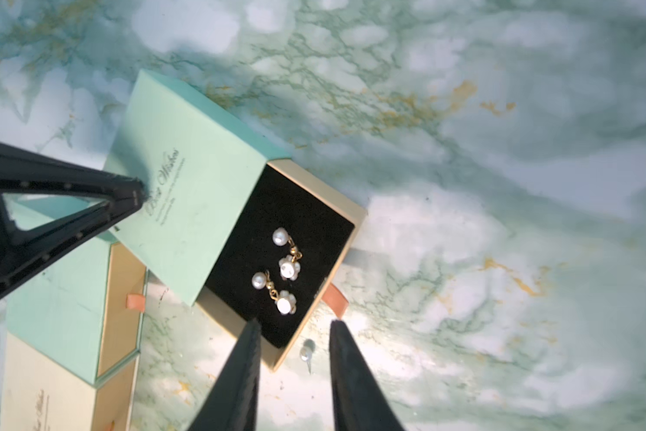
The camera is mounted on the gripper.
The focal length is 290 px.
[request] Suppose the wrist-camera picture is spun 180 degrees. Of the earrings located at (290,269) or the pin located at (305,352), which ends up closer to the image's top?
[reply] the pin
[request] In OpenGL-style texture coordinates with v = 0 at the bottom of the image, which has the greater v, the pin located at (305,352) or the earrings located at (290,269)?
[reply] the earrings
